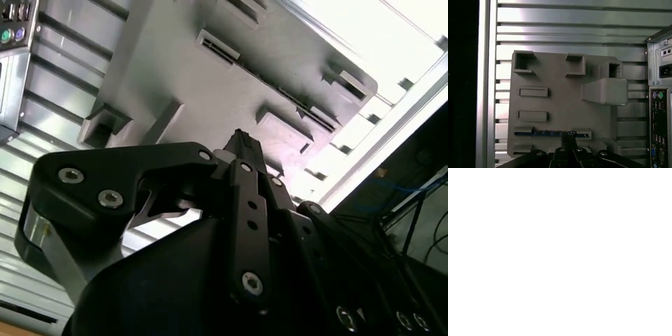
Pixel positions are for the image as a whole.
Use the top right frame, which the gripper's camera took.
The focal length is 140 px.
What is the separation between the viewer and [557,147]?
0.890 ft

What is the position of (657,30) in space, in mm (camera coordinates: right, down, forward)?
(215, -121, 301)

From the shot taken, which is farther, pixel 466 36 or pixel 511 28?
pixel 466 36

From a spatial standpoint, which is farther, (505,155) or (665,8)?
(665,8)

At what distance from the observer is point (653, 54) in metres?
0.285

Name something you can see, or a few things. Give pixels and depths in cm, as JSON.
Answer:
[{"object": "tall grey post", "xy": [605, 91], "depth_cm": 14.2}, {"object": "grey holder plate", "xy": [560, 105], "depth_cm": 27.6}]

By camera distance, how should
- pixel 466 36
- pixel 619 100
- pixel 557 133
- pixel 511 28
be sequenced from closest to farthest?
pixel 619 100 → pixel 557 133 → pixel 511 28 → pixel 466 36

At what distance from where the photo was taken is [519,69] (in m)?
0.237

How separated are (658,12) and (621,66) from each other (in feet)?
0.569

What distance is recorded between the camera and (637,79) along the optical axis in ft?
0.964

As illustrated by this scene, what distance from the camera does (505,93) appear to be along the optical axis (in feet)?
0.914

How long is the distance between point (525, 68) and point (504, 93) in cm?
6.7

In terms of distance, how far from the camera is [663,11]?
0.994 feet

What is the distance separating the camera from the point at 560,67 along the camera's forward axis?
10.95 inches

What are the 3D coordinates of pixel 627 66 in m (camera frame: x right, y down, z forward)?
(0.144, -0.042, 0.293)

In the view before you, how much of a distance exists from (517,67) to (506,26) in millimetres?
102

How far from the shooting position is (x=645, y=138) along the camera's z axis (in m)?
0.290

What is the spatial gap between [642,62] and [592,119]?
0.164 metres
